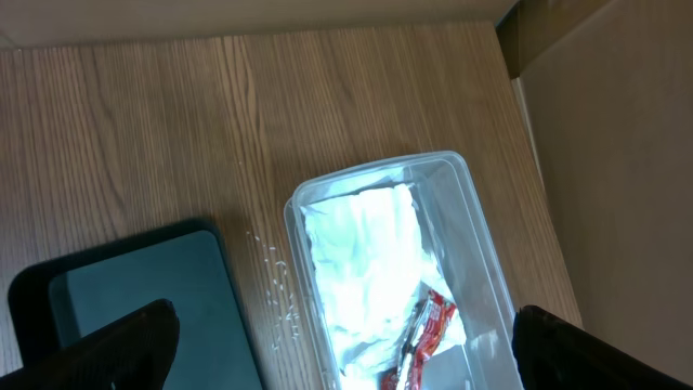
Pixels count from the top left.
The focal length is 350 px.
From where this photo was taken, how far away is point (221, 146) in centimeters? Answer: 41.3 cm
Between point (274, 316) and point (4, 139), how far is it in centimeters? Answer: 33.8 cm
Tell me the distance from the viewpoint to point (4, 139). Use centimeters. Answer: 36.3 cm
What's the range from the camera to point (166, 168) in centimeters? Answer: 39.4 cm
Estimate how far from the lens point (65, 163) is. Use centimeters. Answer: 37.2 cm
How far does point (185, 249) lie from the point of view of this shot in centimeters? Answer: 38.1 cm
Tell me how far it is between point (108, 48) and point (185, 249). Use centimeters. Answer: 25.3 cm
